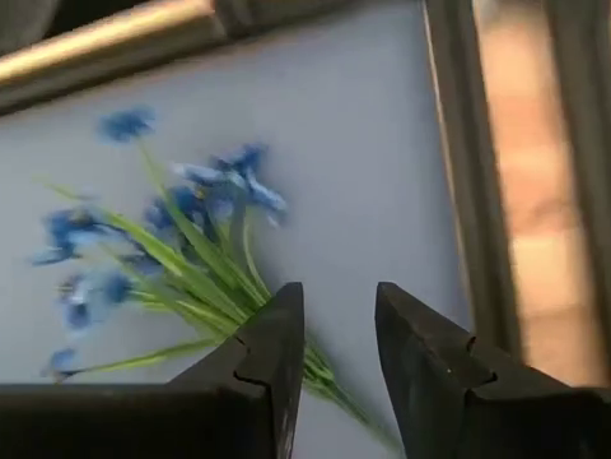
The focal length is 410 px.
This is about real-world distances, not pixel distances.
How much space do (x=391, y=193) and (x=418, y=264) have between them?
39 millimetres

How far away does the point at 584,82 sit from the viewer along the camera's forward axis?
177mm

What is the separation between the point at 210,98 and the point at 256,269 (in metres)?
0.11

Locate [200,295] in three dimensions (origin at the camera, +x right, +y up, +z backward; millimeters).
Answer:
(-55, -35, -216)

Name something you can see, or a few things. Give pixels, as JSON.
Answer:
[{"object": "loose blue spray", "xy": [164, 242]}]

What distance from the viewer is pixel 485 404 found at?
0.175ft

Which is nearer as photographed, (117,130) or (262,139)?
(262,139)

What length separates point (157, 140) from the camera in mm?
268

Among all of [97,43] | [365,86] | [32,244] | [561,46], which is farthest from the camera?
[32,244]

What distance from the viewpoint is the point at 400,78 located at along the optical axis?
0.22 m

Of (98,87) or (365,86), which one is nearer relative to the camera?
(365,86)

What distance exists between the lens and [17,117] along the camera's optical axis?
1.022ft

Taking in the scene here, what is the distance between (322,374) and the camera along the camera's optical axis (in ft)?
0.72

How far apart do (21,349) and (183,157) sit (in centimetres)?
19.4

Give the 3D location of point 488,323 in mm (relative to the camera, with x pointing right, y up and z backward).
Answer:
(86, -44, -193)

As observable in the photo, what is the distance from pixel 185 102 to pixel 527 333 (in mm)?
233

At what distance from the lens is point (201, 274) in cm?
21.7

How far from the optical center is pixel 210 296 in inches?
8.47
